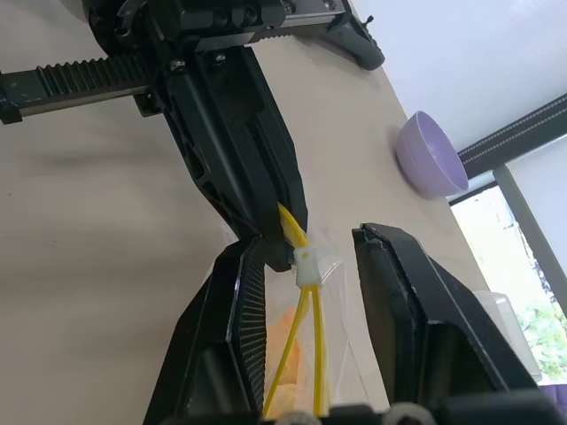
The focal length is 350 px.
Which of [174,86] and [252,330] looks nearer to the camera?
[252,330]

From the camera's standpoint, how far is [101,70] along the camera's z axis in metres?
0.103

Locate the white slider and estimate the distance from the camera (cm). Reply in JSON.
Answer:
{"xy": [306, 264], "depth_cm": 10.3}

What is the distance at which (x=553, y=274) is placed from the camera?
0.667 metres

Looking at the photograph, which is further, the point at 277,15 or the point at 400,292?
the point at 277,15

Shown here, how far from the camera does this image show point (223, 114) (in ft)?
0.350

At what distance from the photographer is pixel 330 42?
0.451 metres

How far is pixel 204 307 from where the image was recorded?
68 mm

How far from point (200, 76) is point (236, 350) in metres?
0.080

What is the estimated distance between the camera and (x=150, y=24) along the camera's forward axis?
3.98 inches

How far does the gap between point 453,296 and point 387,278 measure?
12 millimetres

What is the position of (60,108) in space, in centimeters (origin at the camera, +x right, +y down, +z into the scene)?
(-6.4, -3.0, 10.1)

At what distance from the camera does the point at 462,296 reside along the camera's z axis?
6.4 centimetres

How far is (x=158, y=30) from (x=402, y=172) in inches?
15.95

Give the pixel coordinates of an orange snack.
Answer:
[293,366]

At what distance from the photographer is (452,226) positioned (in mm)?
538

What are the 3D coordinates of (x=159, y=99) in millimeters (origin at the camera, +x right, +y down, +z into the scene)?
(-38, -35, 110)

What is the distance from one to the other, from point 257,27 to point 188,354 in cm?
9.3

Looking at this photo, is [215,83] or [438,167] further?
[438,167]
